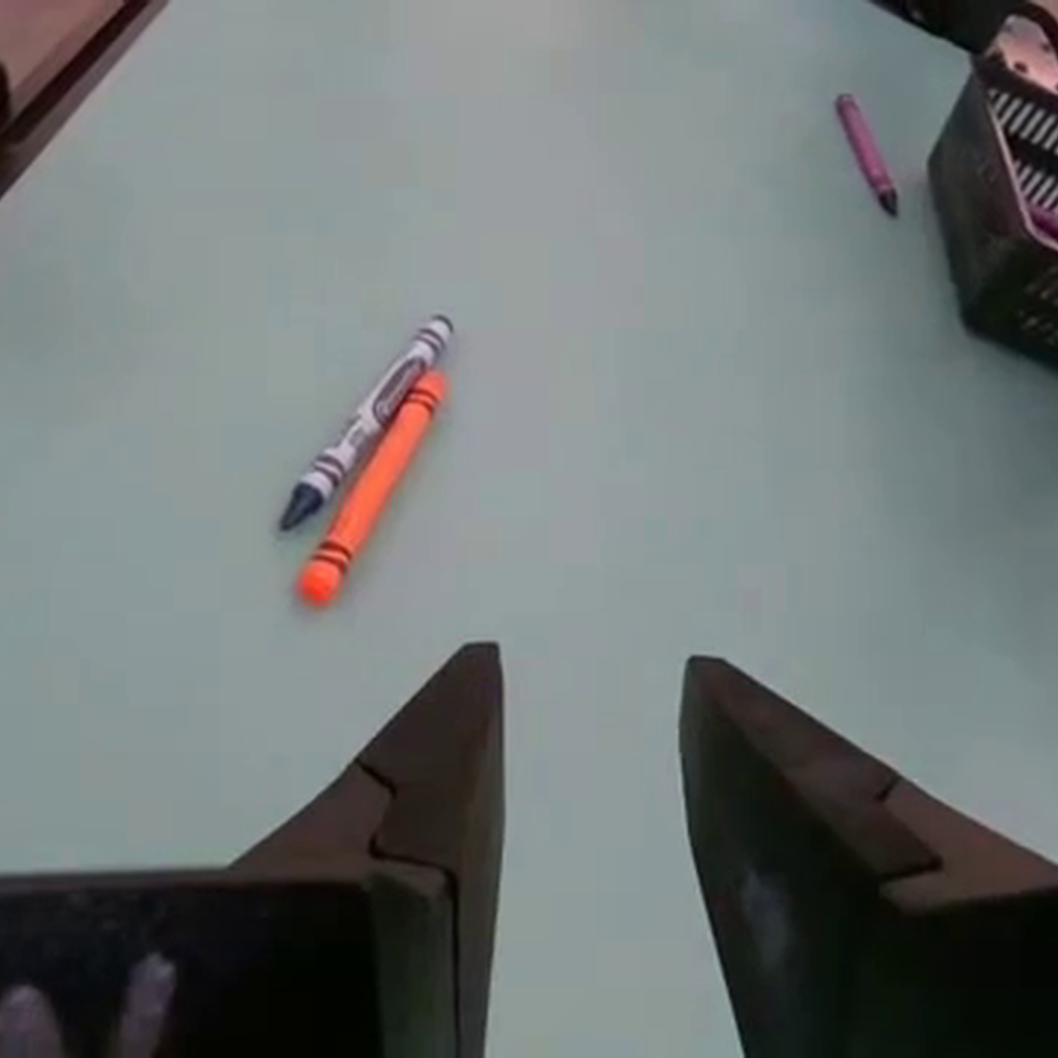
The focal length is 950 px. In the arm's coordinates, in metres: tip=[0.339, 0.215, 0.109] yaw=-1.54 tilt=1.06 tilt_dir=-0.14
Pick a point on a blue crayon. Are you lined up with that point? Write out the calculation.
Blue crayon: at (362, 427)
Spot straight below the gripper: (407, 950)
Error right in the image ≈ -0.025 m
Error up in the image ≈ 0.129 m
Image right, in the arm's axes = (cos(yaw), sin(yaw)) = (cos(-1.54), sin(-1.54)) = (0.031, -1.000)
Image up, in the arm's axes = (-sin(yaw), cos(yaw)) = (1.000, 0.031)
Move = error right · image right + error up · image up = -0.025 · (0.031, -1.000) + 0.129 · (1.000, 0.031) = (0.128, 0.029) m
Goal = tip + move = (0.339, 0.215) + (0.128, 0.029) = (0.467, 0.244) m
Length of the move = √(0.128² + 0.029²) = 0.131 m
Lined up (within 0.02 m)? 0.131 ≥ 0.02, so no
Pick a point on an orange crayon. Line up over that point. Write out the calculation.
Orange crayon: at (371, 492)
Spot straight below the gripper: (407, 950)
Error right in the image ≈ -0.021 m
Error up in the image ≈ 0.108 m
Image right, in the arm's axes = (cos(yaw), sin(yaw)) = (cos(-1.54), sin(-1.54)) = (0.031, -1.000)
Image up, in the arm's axes = (-sin(yaw), cos(yaw)) = (1.000, 0.031)
Move = error right · image right + error up · image up = -0.021 · (0.031, -1.000) + 0.108 · (1.000, 0.031) = (0.107, 0.024) m
Goal = tip + move = (0.339, 0.215) + (0.107, 0.024) = (0.446, 0.239) m
Length of the move = √(0.107² + 0.024²) = 0.110 m
Lined up to begin with (within 0.02 m)? 0.110 ≥ 0.02, so no
